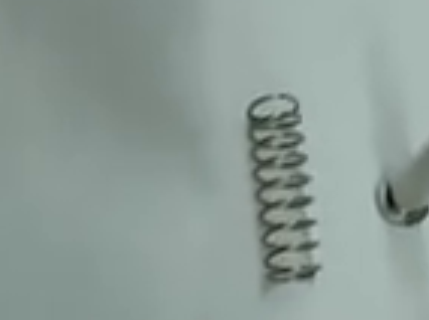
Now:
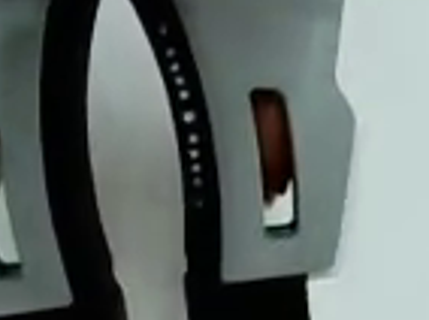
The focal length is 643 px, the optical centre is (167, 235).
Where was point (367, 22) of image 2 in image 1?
out of view
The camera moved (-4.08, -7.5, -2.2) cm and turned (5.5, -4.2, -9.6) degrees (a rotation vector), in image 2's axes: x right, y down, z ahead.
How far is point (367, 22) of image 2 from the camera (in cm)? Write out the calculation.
Match in image 1: out of view, so can't triangulate
Depth by eye ≈ 27.0 cm
